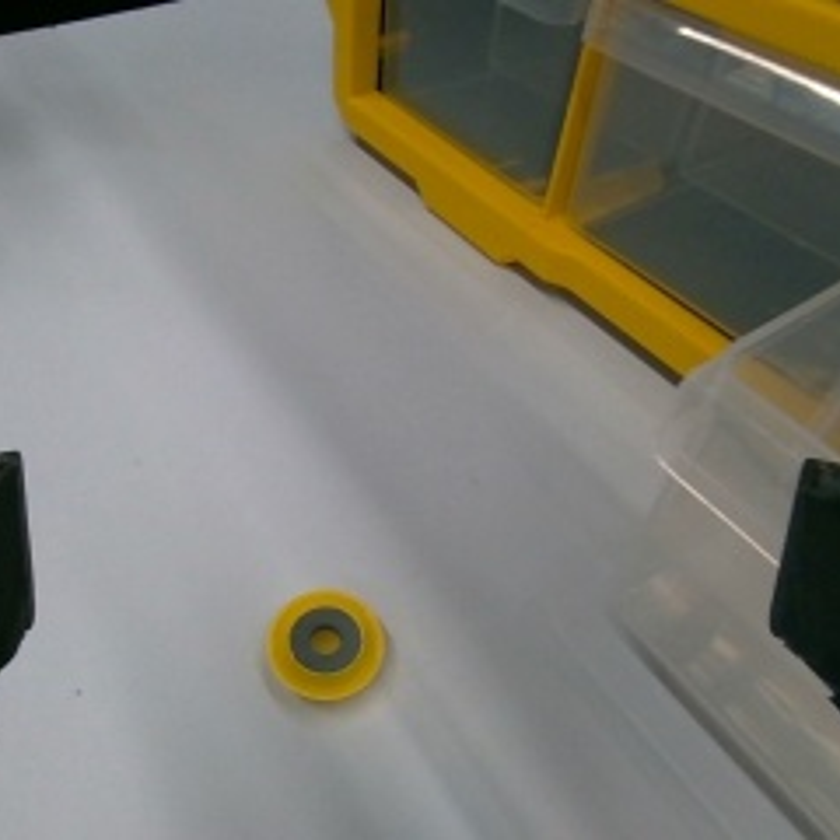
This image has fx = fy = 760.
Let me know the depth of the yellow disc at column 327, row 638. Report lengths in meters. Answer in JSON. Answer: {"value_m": 0.198}
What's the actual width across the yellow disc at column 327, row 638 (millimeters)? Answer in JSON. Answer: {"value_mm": 29}
